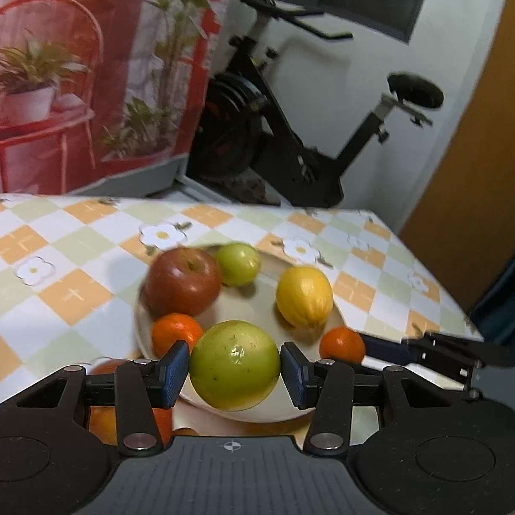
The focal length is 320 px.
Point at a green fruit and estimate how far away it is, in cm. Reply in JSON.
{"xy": [235, 363], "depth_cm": 13.5}
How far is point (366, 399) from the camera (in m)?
0.09
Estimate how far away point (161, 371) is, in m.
0.11
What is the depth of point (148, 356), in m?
0.22
